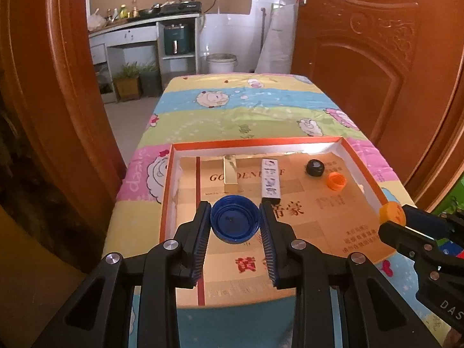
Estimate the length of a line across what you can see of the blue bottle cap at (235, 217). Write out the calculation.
Real span ≈ 3.0 cm
Edge pixels: (235, 194), (235, 244)
Span in pixels = 244 − 194 = 50 px
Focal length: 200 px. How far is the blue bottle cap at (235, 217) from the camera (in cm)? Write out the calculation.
Depth = focal length × real span / span in pixels = 200 × 3.0 / 50 = 12.0 cm
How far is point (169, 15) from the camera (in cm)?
120.4
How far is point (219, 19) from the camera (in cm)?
169.3
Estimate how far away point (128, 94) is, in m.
1.60
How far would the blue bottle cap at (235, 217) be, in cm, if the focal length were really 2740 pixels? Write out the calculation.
Depth = focal length × real span / span in pixels = 2740 × 3.0 / 50 = 164.4 cm
